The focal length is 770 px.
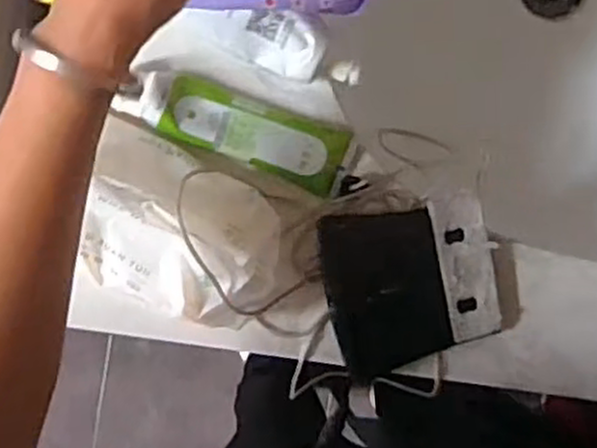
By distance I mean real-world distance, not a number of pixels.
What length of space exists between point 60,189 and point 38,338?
0.07 m

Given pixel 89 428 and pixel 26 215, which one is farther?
pixel 89 428

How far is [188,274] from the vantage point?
1.614 feet

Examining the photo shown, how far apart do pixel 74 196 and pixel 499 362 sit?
1.133 ft

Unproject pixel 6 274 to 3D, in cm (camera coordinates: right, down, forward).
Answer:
(-12.2, 2.1, 32.1)

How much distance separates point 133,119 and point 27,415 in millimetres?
220

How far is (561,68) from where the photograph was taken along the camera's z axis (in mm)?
744

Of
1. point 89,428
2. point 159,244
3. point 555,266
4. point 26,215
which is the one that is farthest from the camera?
point 89,428

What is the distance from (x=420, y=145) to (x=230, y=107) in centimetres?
19.5

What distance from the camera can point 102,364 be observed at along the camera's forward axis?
1.39m

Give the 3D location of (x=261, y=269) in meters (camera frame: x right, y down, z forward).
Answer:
(-0.024, 0.030, 0.498)

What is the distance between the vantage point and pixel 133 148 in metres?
0.48

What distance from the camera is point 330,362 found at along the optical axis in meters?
0.54

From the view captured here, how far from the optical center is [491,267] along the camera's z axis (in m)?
0.53

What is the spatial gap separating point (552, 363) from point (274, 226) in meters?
0.23

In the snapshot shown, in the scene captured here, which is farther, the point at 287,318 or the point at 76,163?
the point at 287,318

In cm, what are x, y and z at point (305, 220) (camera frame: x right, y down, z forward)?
(0.5, -0.2, 53.3)

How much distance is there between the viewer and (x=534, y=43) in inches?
29.80

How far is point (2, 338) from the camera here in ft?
1.05

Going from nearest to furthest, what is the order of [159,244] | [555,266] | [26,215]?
[26,215], [159,244], [555,266]

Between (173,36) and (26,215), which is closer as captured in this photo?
(26,215)

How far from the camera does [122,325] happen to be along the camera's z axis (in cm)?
52.9

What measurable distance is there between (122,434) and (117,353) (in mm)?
147
